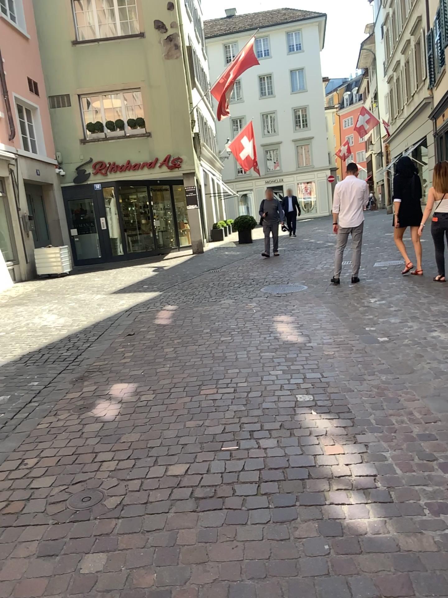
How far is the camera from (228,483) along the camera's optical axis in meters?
2.35

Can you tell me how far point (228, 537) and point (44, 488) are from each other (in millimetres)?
1071

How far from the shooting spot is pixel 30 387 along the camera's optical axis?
4117 millimetres

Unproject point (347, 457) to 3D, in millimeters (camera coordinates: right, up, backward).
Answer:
(612, -800, -2494)

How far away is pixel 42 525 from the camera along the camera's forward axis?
7.19ft

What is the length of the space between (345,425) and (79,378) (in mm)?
2353

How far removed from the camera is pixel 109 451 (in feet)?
9.28

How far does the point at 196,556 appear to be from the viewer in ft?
6.16

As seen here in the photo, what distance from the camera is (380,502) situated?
2.11 m

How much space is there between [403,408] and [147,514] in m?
1.69

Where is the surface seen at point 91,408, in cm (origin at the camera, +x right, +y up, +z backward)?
(-94, -78, -351)

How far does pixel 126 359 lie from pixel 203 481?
238cm

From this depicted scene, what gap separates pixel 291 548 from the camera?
6.12ft

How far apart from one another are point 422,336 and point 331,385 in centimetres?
148

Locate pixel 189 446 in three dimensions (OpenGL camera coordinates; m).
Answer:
(-0.20, -0.83, -2.78)

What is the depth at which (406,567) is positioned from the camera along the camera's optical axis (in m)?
1.73

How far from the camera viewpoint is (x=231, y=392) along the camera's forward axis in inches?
139
